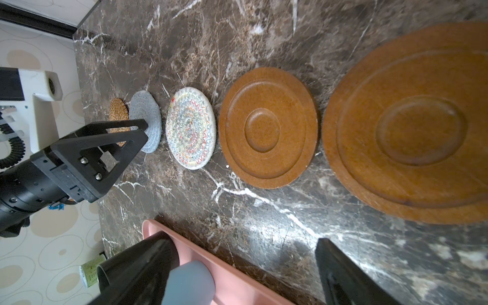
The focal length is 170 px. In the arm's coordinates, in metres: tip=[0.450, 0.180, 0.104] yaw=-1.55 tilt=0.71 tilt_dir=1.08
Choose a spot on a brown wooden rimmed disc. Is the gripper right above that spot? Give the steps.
Brown wooden rimmed disc: pixel (268, 125)
Where the gripper would land: (297, 195)
Error right in the picture: about -0.028 m
Error up in the picture: about 0.064 m
Picture right, in the arm's axes = (cos(yaw), sin(yaw)) = (cos(-1.55), sin(-1.55)) = (0.021, -1.000)
Picture up, in the arm's axes = (-sin(yaw), cos(yaw)) = (1.000, 0.021)
Move = error right * picture right + error up * picture up = -0.028 * (0.021, -1.000) + 0.064 * (1.000, 0.021) = (0.063, 0.029) m
Goal = tip + move = (0.450, 0.180) + (0.063, 0.029) = (0.513, 0.209) m
Length of the move = sqrt(0.063^2 + 0.029^2) = 0.069 m
Lined up (within 0.02 m)? 0.069 >= 0.02, so no
